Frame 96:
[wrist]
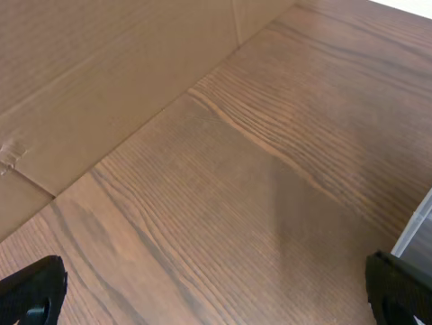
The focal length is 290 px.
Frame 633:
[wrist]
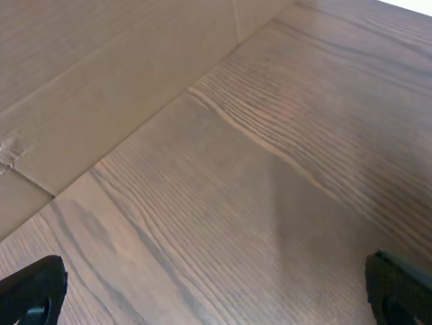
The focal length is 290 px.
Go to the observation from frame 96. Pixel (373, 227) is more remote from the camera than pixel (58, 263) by 21.9 cm.
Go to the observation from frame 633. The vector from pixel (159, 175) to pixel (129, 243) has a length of 9.8 cm.
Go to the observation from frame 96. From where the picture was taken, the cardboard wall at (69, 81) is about 34.7 cm away.
